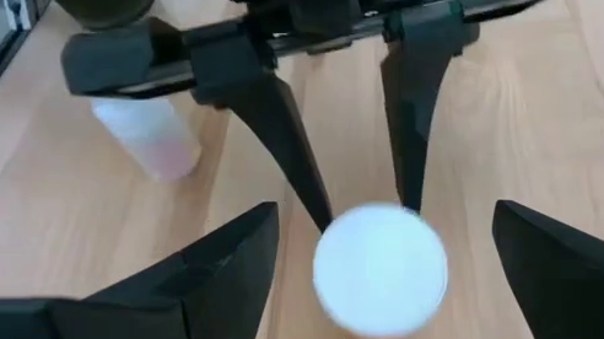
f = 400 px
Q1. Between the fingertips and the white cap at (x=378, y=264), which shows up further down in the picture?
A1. the white cap at (x=378, y=264)

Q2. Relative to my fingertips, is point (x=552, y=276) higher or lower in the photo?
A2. lower

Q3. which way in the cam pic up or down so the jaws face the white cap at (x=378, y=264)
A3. down

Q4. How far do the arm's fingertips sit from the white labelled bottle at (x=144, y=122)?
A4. about 5.6 inches

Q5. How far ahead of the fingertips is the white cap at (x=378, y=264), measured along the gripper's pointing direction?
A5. about 0.6 inches

